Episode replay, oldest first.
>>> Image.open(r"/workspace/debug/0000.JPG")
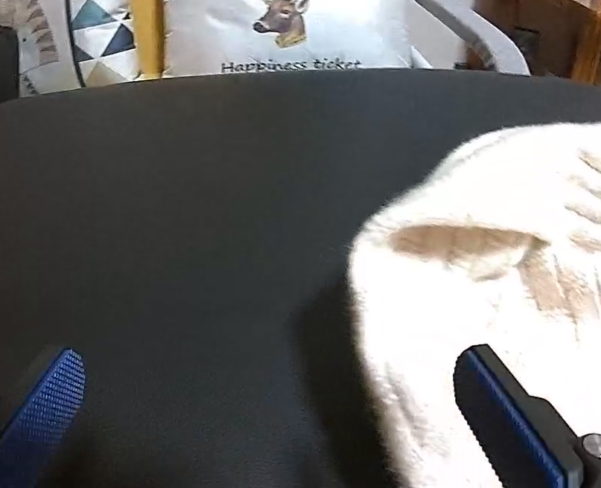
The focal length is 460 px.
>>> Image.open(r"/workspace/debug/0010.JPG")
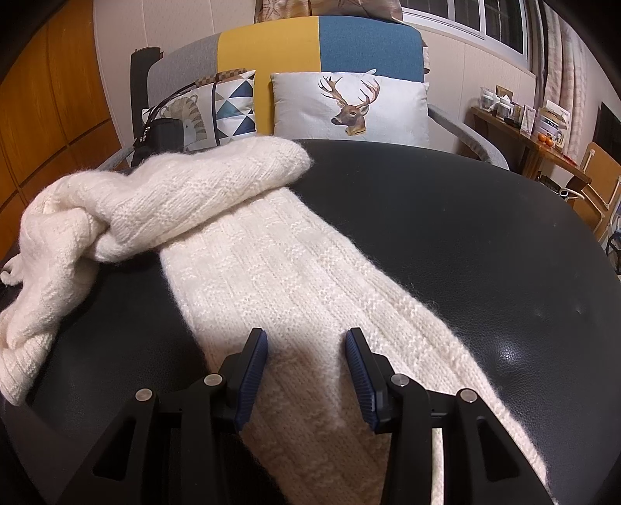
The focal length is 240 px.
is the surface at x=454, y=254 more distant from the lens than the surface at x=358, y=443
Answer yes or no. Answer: Yes.
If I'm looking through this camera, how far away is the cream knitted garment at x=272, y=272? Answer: 0.150 meters.
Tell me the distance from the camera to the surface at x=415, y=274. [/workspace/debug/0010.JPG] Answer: 0.151 meters.
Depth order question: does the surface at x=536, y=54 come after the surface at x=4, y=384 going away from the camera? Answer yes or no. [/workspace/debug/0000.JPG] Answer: Yes.
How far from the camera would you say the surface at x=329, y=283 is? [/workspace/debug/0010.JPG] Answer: 0.144 meters.
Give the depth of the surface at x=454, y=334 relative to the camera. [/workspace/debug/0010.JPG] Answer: 0.118 meters.
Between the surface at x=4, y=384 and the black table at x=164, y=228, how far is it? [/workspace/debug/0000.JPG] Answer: 0.158 meters.
